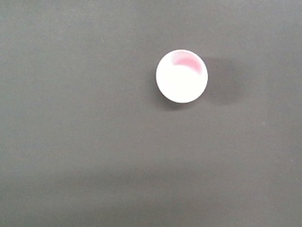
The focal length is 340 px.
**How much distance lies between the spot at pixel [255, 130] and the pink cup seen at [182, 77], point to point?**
6.3 inches

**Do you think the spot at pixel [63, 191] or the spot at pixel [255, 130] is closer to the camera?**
the spot at pixel [255, 130]

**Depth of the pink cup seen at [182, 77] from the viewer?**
21.6 inches

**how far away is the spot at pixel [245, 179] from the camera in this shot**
23.4 inches

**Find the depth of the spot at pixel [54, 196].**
26.4 inches

